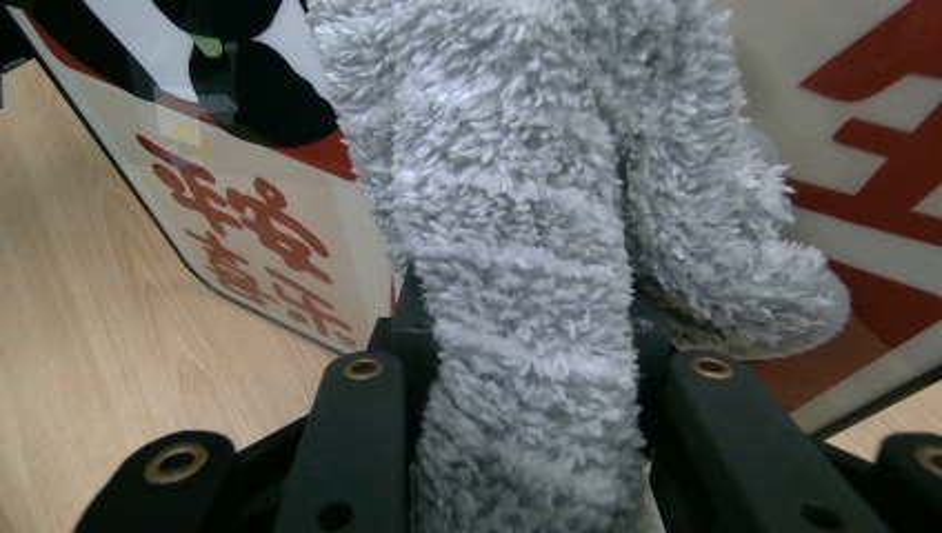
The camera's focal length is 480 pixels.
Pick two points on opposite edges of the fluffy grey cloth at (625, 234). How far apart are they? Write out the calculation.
Physical size ≈ 6.2 cm
Edges: (418, 277), (788, 201)
Size in the image = √((788 - 418)² + (277 - 201)²) = 378 px
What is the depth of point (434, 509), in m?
0.073
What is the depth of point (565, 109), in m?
0.070
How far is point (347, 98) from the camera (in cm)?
8.3
